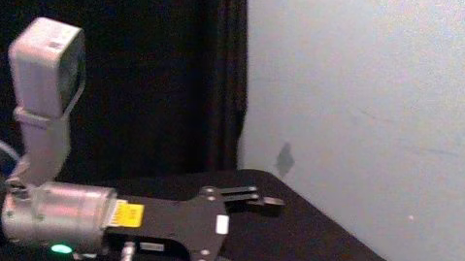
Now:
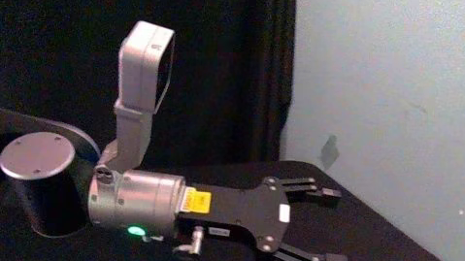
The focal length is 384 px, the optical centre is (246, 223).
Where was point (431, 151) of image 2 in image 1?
[380, 157]
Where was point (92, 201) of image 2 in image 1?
[8, 217]
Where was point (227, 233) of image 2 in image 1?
[161, 248]
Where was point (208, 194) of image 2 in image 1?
[140, 207]
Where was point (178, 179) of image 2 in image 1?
[105, 192]
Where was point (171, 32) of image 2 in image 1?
[76, 29]
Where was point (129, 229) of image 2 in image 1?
[52, 247]
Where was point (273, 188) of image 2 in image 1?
[211, 198]
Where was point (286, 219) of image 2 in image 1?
[224, 231]
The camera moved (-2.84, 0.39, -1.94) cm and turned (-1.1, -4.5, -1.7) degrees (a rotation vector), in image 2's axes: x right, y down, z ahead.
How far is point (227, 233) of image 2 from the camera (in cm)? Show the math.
Same point in image 1: (161, 248)
Lens distortion: small
Corrected for the turn = (161, 248) rotated by (1.1, 4.5, 1.7) degrees = (192, 238)
Shift in x = 192 − 227 = -35 px
Pixels from centre = 192 − 246 = -54 px
Depth = (focal length × move right − pixels from centre × move ahead) ÷ shift = (384 × (-2.84) − (-54) × (-1.94)) ÷ (-35) = (-1090.56 − 104.76) ÷ (-35) = -1195.32 ÷ (-35) = 34.2 cm
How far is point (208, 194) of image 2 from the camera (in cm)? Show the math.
Same point in image 1: (140, 207)
Lens distortion: small
Corrected for the turn = (140, 207) rotated by (1.1, 4.5, 1.7) degrees = (172, 197)
Shift in x = 172 − 208 = -36 px
Pixels from centre = 172 − 246 = -74 px
Depth = (focal length × move right − pixels from centre × move ahead) ÷ shift = (384 × (-2.84) − (-74) × (-1.94)) ÷ (-36) = (-1090.56 − 143.56) ÷ (-36) = -1234.12 ÷ (-36) = 34.3 cm
